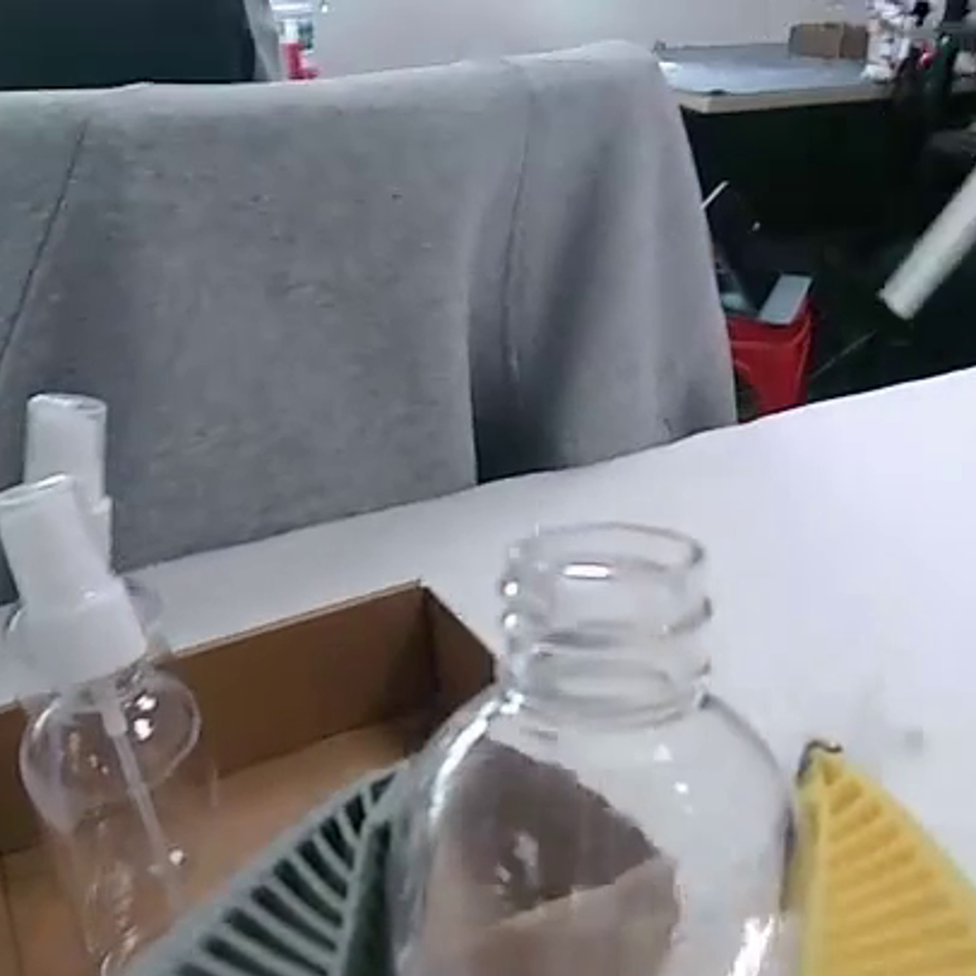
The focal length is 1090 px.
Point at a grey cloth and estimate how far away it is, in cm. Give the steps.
Pixel: (342, 299)
Edges: (223, 86), (253, 537)
Size in the image = √((253 − 223)² + (537 − 86)²) = 452 px
Real size ≈ 19.6 cm
Depth = focal length × real size ÷ size in the image = 1090 × 19.6 ÷ 452 = 47.3 cm
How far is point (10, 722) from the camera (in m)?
0.310
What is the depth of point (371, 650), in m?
0.366
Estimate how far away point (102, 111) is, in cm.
40.6
